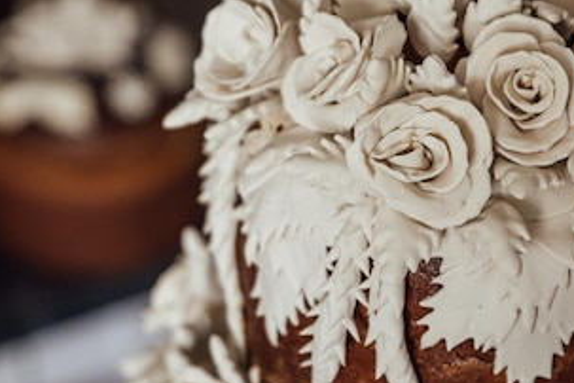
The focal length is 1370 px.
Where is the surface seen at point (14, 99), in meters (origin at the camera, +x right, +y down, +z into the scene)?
(-0.27, -0.09, 1.37)

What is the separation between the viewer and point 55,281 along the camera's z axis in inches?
57.3

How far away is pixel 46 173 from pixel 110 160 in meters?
0.07

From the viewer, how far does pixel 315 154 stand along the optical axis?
0.66 m

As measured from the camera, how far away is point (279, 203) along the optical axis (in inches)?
26.8

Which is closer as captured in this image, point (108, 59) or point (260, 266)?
point (260, 266)

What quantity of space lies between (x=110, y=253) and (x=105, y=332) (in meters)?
0.10

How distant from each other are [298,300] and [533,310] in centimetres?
12

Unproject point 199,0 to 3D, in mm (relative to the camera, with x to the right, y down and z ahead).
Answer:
(-127, -277, 1987)

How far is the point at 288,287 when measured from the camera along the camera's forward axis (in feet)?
2.29

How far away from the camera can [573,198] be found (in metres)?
0.64

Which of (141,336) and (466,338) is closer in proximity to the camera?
(466,338)

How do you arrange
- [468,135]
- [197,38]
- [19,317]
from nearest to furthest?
[468,135]
[19,317]
[197,38]

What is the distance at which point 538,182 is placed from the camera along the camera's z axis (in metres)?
0.64

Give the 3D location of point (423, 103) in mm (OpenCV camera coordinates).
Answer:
(63, -41, 638)

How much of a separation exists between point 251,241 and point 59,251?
0.76 m

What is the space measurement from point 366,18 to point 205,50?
0.30ft

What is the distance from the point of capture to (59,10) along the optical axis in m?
1.47

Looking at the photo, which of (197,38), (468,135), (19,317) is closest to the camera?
(468,135)

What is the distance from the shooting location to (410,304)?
0.68 metres

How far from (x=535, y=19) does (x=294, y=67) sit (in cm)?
12

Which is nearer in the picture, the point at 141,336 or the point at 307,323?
the point at 307,323

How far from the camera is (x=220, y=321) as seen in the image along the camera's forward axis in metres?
0.85
